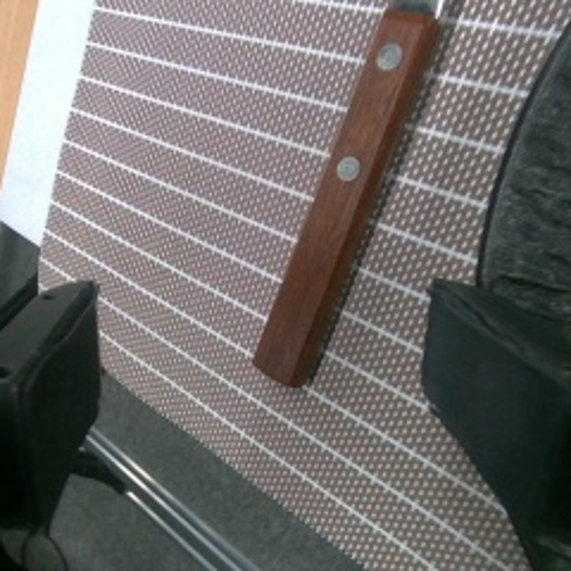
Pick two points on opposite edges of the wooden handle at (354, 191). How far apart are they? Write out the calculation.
Real span: about 1.6 cm
Edge pixels: (322, 179), (379, 201)
Apparent span = sqrt((379 - 322)^2 + (201 - 179)^2) = 61 px
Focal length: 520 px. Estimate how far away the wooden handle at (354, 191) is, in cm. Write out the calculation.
Distance from the camera = focal length * real span / apparent span = 520 * 1.6 / 61 = 13.6 cm
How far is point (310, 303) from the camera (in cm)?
13.9
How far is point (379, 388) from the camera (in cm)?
13.8
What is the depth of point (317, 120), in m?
0.145
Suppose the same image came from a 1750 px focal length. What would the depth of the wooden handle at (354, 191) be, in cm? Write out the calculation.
Distance from the camera = focal length * real span / apparent span = 1750 * 1.6 / 61 = 45.9 cm
